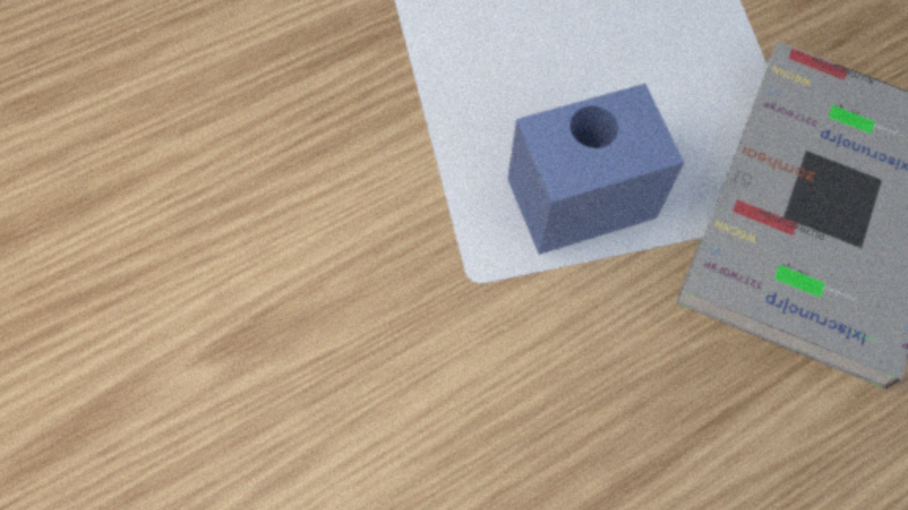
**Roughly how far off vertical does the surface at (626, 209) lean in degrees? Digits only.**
0

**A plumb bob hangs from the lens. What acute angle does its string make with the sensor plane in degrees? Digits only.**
66

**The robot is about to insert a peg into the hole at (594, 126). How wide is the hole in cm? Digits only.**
3.0

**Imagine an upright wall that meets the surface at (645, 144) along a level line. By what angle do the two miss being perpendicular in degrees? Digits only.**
0

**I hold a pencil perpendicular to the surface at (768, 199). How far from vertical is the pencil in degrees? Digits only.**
0

